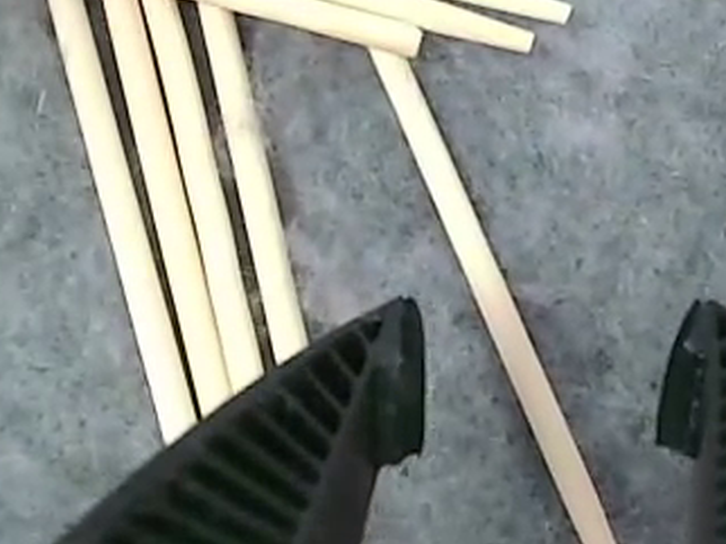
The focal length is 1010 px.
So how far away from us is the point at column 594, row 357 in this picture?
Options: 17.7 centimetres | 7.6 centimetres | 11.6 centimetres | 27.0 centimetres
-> 17.7 centimetres
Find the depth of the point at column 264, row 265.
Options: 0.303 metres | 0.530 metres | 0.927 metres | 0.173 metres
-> 0.173 metres
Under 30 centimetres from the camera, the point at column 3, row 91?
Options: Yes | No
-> Yes
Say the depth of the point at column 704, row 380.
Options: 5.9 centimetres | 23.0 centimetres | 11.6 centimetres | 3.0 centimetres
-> 11.6 centimetres
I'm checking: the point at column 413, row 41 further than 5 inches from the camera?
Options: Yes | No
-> Yes
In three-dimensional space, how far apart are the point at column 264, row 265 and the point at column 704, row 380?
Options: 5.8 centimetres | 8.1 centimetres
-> 8.1 centimetres
